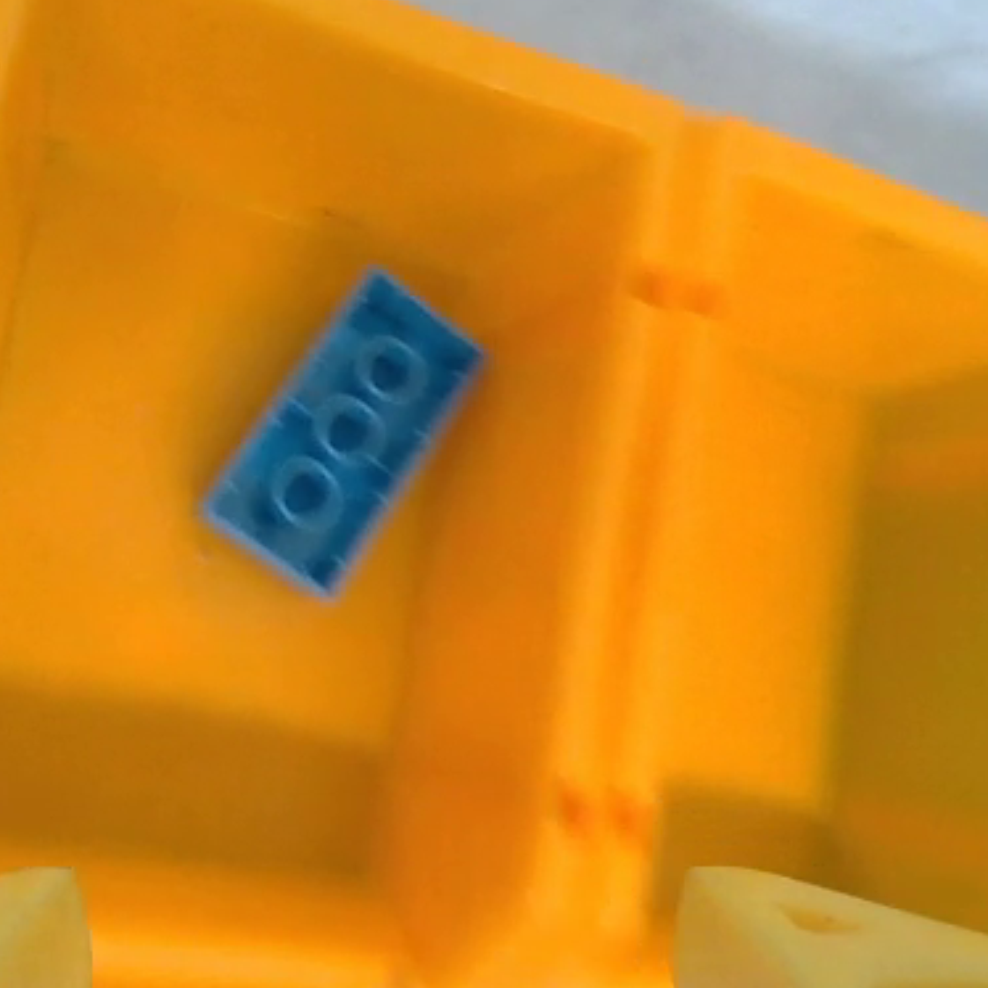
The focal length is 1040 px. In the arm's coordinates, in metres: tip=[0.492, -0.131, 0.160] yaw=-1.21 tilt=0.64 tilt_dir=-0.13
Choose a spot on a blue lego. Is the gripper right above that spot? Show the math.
Blue lego: pixel (344, 431)
Going straight down, the gripper lands at: (165, 762)
Error right in the picture ≈ 0.033 m
Error up in the picture ≈ 0.069 m
Picture right, in the arm's axes = (cos(yaw), sin(yaw)) = (cos(-1.21), sin(-1.21)) = (0.353, -0.936)
Picture up, in the arm's axes = (-sin(yaw), cos(yaw)) = (0.936, 0.353)
Move = error right · picture right + error up · picture up = 0.033 · (0.353, -0.936) + 0.069 · (0.936, 0.353) = (0.076, -0.007) m
New position = tip + move = (0.492, -0.131) + (0.076, -0.007) = (0.568, -0.138) m
Length of the move = √(0.076² + (-0.007)²) = 0.076 m
Lined up (within 0.02 m)? 0.076 ≥ 0.02, so no
